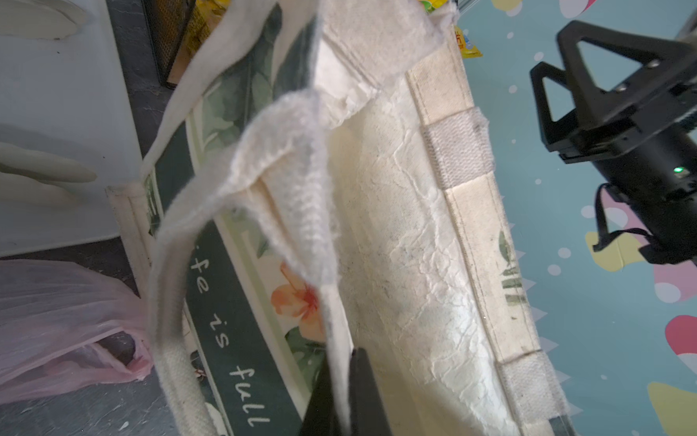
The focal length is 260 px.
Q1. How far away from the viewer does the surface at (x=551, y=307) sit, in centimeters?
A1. 54.8 centimeters

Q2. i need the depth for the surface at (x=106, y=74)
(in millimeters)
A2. 240 millimeters

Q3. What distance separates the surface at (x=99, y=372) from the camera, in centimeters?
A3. 18.7 centimeters

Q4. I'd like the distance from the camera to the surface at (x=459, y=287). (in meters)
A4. 0.155 meters

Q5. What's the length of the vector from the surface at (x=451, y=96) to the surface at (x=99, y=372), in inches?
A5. 11.3 inches

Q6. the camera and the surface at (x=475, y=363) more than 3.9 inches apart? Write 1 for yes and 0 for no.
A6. 1

